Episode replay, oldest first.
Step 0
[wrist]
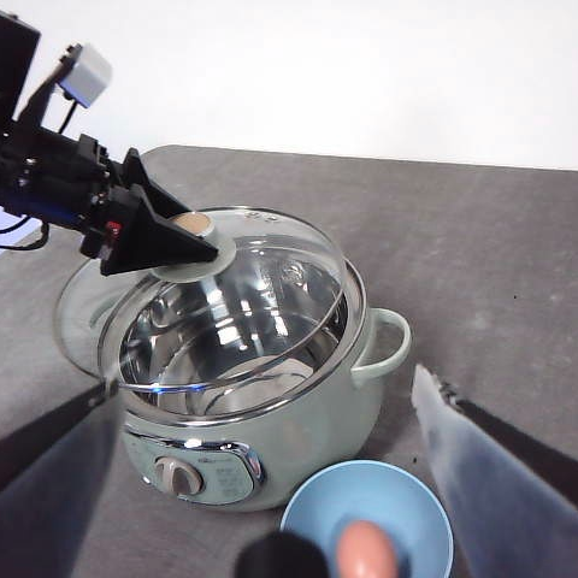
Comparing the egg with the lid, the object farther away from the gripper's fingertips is the lid.
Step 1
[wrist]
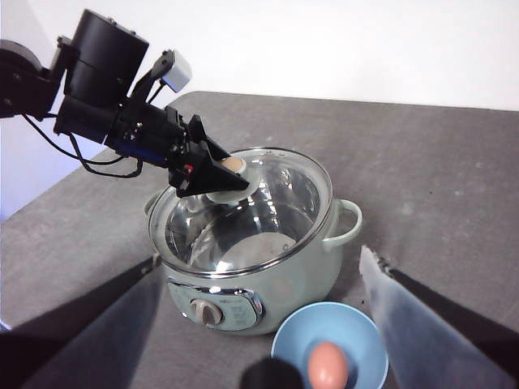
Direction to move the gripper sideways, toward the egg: right.
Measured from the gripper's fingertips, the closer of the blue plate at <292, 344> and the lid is the blue plate.
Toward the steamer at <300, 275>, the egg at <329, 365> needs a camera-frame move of 1 inch left, 3 inches up and 1 inch forward.
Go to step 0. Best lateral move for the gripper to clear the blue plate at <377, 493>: left.
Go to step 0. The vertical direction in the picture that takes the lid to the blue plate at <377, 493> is down.
